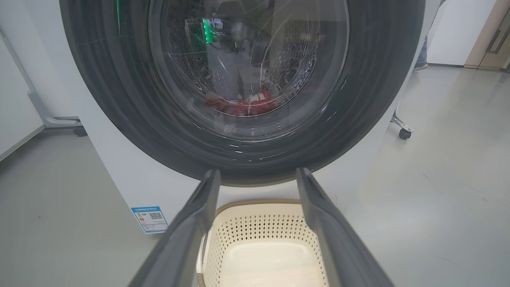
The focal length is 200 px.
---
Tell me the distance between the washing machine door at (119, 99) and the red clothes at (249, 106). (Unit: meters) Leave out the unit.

0.235

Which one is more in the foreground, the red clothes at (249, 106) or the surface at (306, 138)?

surface at (306, 138)

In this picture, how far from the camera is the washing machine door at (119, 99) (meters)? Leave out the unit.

0.260

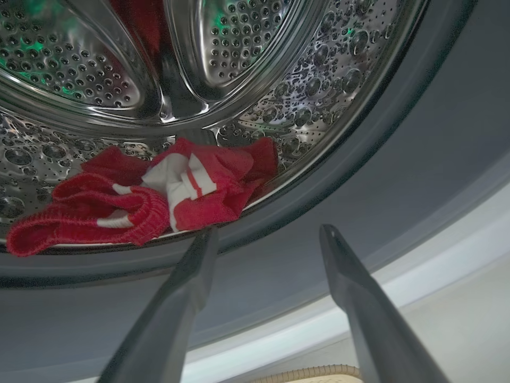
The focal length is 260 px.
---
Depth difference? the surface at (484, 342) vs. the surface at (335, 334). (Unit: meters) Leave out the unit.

0.209

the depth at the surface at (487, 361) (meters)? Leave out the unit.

0.376

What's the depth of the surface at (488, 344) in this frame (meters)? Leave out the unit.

0.389

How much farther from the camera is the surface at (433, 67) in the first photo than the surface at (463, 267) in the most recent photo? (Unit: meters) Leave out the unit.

2.436

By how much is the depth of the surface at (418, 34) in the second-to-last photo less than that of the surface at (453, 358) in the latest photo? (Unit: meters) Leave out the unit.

0.136

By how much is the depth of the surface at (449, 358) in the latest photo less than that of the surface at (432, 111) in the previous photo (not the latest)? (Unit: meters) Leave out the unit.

0.919

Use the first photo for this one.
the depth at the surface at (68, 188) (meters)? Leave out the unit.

0.650

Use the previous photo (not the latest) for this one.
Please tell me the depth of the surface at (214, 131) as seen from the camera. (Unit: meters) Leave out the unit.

0.358

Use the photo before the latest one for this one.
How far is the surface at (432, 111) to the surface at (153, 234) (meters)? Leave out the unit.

1.786

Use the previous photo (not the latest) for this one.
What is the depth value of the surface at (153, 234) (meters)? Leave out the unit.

0.525

